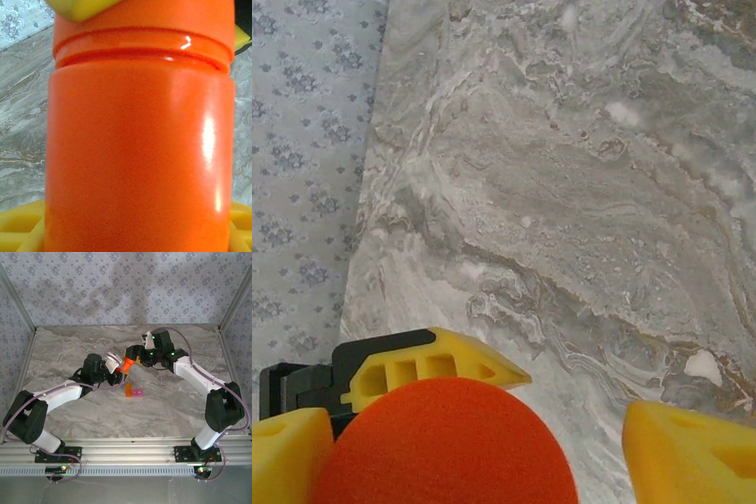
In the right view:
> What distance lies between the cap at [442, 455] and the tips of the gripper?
1.5 cm.
